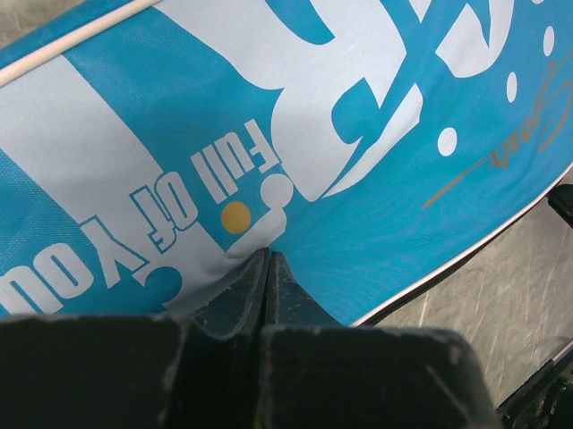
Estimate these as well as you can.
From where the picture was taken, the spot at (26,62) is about 9.4 cm away.
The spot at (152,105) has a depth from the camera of 11.1 cm.
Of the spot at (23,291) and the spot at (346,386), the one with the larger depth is the spot at (23,291).
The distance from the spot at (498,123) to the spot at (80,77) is 22.1 cm.
